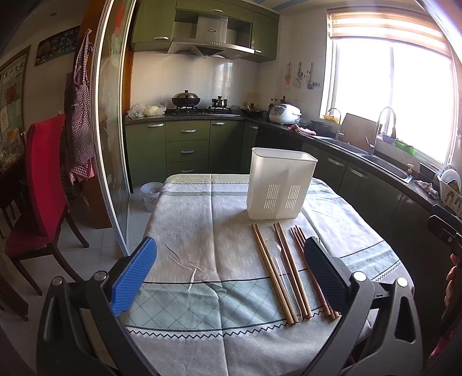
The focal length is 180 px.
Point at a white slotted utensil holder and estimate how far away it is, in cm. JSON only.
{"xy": [279, 185], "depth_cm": 37.3}
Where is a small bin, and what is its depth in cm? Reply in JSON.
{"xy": [150, 195], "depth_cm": 145.8}
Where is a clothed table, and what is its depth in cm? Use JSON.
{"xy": [202, 231], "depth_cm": 36.4}
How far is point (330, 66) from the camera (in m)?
1.328
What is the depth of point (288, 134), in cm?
130.9
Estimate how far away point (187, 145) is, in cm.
178.2
